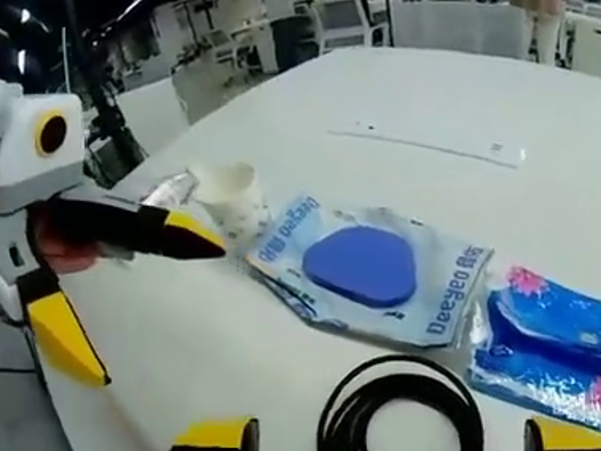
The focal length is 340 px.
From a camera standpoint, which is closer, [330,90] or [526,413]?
[526,413]

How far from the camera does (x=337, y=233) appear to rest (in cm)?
32.8

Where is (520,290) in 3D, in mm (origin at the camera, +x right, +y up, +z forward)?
(172, -49, 221)

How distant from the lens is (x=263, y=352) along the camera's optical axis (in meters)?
0.268

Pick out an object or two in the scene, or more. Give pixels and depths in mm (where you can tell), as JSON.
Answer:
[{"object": "cable", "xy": [402, 445]}, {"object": "packet", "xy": [383, 282], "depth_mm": 267}, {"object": "strip", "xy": [431, 144], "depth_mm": 439}, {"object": "cup", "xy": [227, 195]}]

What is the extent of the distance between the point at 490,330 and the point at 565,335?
0.192 ft

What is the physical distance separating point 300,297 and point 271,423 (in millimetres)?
111

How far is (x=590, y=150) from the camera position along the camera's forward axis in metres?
0.345

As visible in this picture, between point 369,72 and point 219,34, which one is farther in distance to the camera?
point 219,34

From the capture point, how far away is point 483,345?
195mm

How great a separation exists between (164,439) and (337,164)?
0.384 m

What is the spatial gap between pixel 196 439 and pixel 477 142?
1.543 feet

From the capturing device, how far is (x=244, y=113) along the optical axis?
2.480 feet

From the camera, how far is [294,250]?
0.333 m

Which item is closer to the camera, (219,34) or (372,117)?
(372,117)

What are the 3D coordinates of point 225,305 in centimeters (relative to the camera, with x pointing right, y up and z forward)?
(-7.6, -7.5, 32.2)

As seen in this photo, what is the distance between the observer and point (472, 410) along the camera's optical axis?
16.4 centimetres

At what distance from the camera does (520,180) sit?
33.3 cm
